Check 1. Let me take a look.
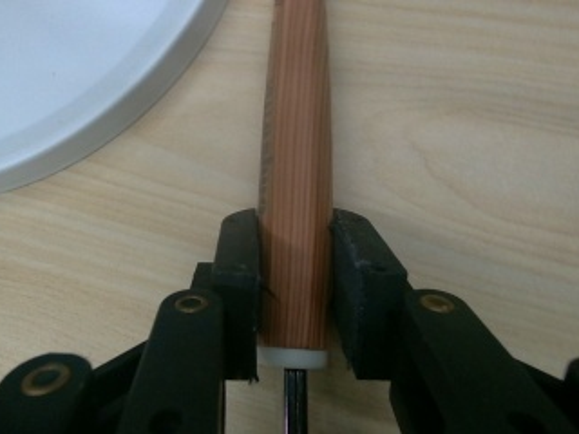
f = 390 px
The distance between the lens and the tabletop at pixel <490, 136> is 0.119 meters.
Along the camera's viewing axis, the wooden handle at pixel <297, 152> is 0.086 meters out.
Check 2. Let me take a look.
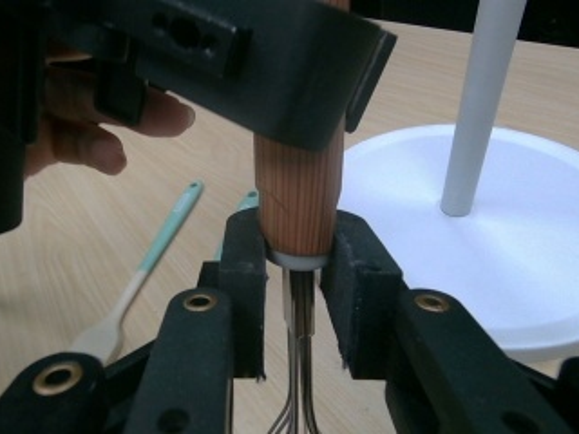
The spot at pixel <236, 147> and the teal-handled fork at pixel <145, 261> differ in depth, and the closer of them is the teal-handled fork at pixel <145, 261>.
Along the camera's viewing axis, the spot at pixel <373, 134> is 0.373 meters out.
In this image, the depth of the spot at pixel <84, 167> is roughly 0.412 meters.
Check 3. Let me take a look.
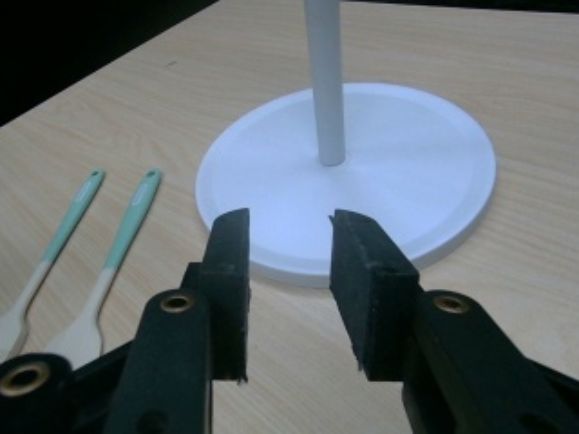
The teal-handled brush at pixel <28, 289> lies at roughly 0.259 meters from the camera.
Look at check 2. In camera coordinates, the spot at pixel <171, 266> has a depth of 0.286 meters.
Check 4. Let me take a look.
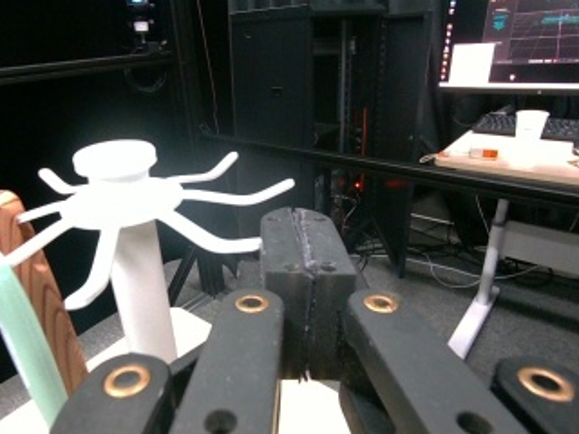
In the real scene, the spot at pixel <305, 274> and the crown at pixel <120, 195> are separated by 0.065 meters, point to point.
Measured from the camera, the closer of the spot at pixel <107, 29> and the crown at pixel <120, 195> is the crown at pixel <120, 195>.
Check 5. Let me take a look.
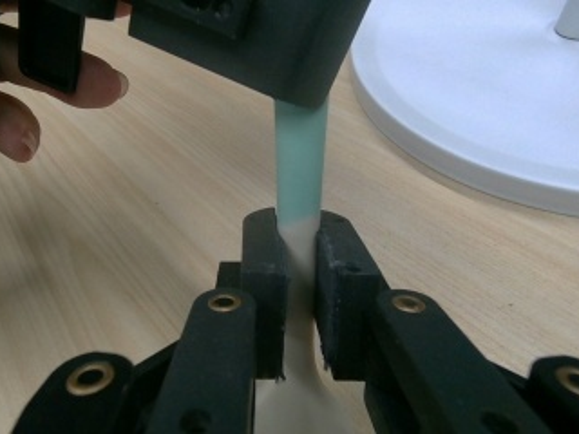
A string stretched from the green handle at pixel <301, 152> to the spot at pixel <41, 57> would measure 0.093 meters.
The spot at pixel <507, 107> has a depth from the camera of 0.172 meters.
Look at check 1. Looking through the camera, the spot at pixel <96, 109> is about 0.115 meters away.
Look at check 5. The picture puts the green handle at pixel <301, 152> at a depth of 0.075 meters.
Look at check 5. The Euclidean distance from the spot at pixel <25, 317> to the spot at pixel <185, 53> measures 0.137 meters.
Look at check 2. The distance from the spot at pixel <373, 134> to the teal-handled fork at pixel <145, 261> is 0.232 meters.
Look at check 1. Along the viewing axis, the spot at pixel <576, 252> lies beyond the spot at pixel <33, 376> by 0.058 meters.
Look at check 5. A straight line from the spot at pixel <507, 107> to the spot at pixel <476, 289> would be 0.084 meters long.
